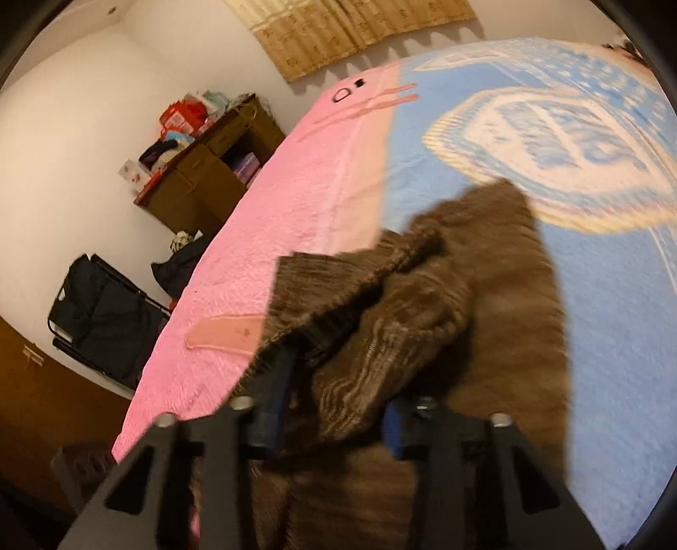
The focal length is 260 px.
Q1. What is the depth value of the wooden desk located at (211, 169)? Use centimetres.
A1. Approx. 132.9 centimetres

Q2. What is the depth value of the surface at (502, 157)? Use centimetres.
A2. Approx. 18.5 centimetres

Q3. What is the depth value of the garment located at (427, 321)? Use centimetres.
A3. Approx. 9.7 centimetres

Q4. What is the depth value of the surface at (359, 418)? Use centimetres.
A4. Approx. 9.5 centimetres

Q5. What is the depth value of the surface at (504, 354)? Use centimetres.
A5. Approx. 9.9 centimetres

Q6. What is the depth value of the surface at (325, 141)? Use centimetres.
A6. Approx. 41.7 centimetres

